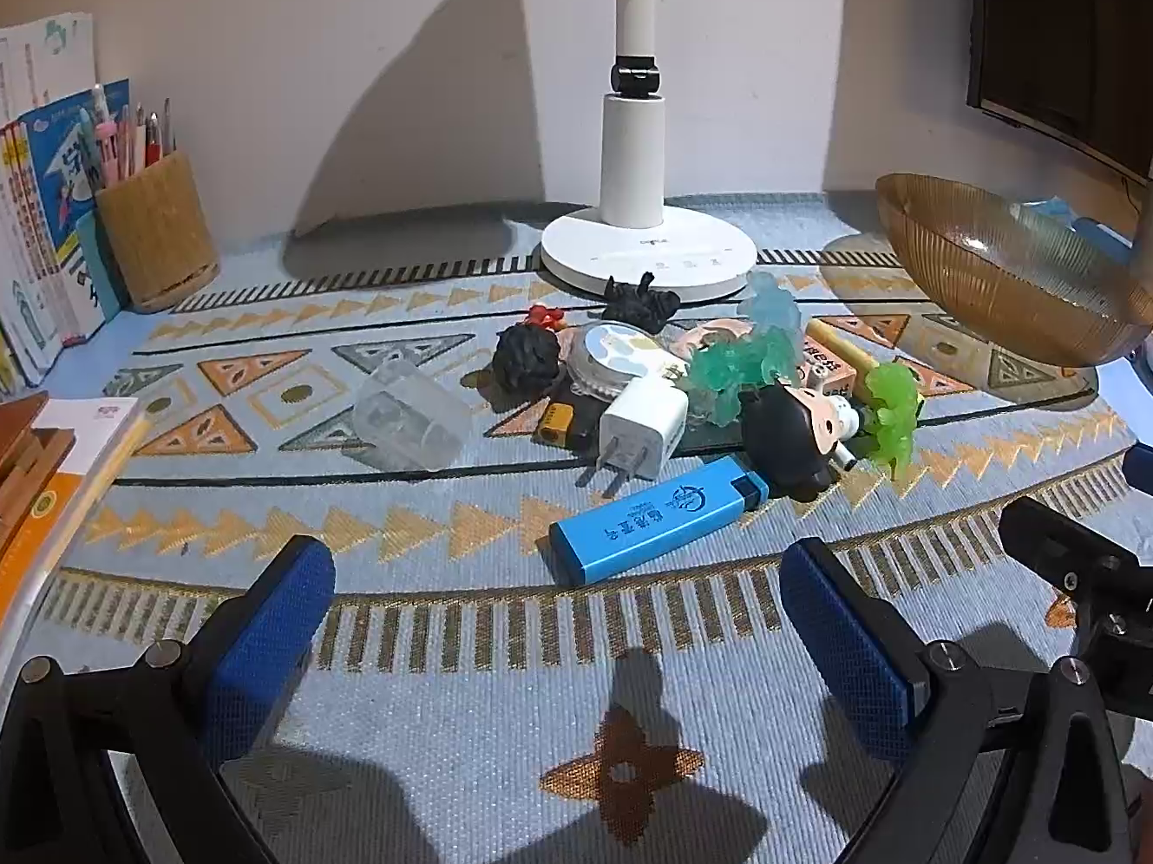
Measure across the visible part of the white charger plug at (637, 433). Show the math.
Actual size ≈ 4.3 cm
Edges: (619, 473), (664, 378)
Size in pixels = sqrt((664 - 619)^2 + (473 - 378)^2) = 105 px
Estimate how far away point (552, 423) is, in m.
0.223
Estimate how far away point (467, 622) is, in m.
0.161
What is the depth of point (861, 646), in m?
0.071
